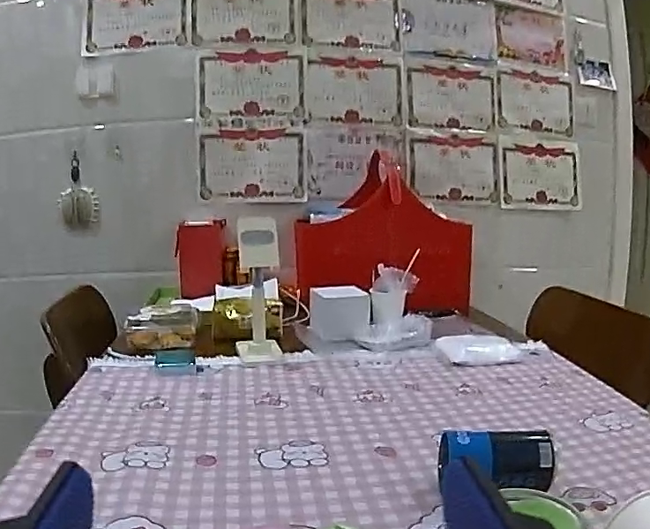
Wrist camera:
Tell me how far into the scene the point at (381, 411) sits, measured from the camera. [m] Reply in plain English.
From the lens, the point at (381, 411) is about 0.70 m away.
The point at (647, 325) vs the point at (218, 132): is the first one farther from the camera? True or false?
false
What depth would a depth sensor at the camera report for the point at (13, 208)? [m] Reply in plain English.
The z-distance from the camera to the point at (13, 208) is 1.28 m.
Distance between the point at (333, 188) and the point at (218, 132) please
[m] Reply in plain English.
Measured in 3D, the distance from the point at (333, 188) to the point at (218, 132) is 0.33 m.
how far away is the point at (139, 427) from the camera in this shot
[m] Reply in plain English.
Relative to the camera, the point at (139, 427) sits at a depth of 0.62 m.
The point at (647, 325) and the point at (381, 411): distance? [m] Reply in plain English.
The distance separating the point at (647, 325) and the point at (381, 411) is roughly 0.58 m.
